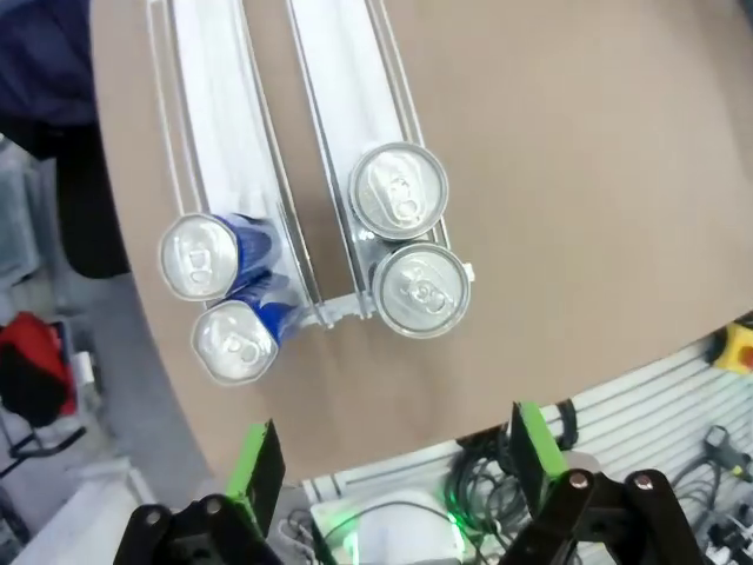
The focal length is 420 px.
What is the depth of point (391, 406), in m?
0.403
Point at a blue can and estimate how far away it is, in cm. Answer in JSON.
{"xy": [213, 256], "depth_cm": 22.8}
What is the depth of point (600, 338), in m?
0.408
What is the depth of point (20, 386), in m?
0.979
